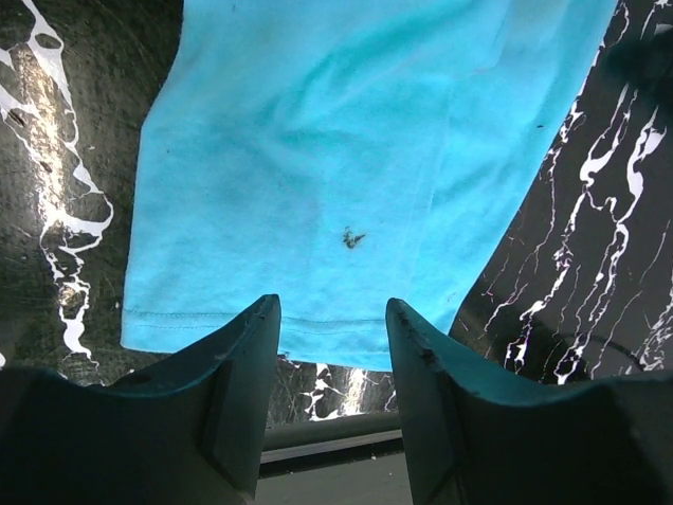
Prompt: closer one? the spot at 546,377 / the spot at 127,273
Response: The spot at 127,273 sits closer.

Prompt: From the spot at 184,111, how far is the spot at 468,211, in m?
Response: approx 0.154 m

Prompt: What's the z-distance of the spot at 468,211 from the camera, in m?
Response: The spot at 468,211 sits about 0.231 m away.

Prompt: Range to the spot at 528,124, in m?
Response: Looks like 0.222 m.

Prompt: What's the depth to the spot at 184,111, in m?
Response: Close to 0.166 m.

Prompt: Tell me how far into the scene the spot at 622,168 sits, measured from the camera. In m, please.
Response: I'd estimate 0.267 m.

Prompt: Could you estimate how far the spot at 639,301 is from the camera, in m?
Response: 0.334 m.

